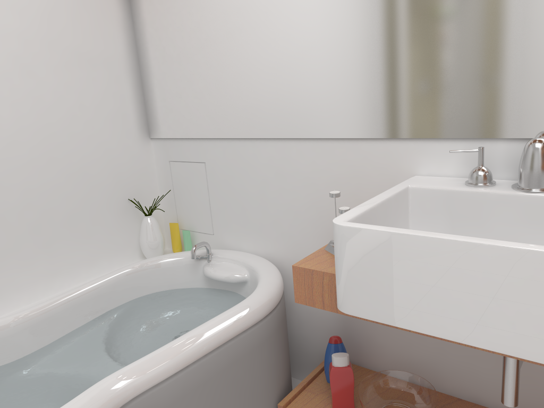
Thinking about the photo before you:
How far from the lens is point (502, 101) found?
50.4 inches

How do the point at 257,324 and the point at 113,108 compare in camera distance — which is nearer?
the point at 257,324

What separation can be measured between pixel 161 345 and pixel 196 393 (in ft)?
0.94

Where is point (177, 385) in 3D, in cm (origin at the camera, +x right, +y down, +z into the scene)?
(-26, 49, 128)

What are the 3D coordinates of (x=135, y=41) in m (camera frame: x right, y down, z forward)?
(-0.61, -0.73, 2.12)

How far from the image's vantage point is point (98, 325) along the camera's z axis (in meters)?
1.73

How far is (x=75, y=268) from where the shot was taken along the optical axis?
1.98 metres

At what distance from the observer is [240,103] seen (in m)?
1.84

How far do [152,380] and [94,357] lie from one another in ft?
1.41

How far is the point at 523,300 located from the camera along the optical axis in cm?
85

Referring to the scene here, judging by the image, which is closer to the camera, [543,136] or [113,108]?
[543,136]

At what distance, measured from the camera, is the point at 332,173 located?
167 cm

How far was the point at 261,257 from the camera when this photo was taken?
1925 mm

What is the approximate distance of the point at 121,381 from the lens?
116 cm

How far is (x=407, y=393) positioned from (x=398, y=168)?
76cm

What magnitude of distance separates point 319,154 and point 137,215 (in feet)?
3.22

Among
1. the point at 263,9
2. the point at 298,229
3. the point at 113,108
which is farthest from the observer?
the point at 113,108

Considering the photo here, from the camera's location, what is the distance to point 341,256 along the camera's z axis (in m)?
1.07

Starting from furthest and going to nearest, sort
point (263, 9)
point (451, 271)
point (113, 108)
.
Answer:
point (113, 108) > point (263, 9) > point (451, 271)

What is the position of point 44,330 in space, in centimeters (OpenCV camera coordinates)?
(-78, 44, 162)

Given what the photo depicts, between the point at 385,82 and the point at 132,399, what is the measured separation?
3.78ft

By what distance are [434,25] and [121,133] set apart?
138 cm

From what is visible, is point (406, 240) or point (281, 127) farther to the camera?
point (281, 127)
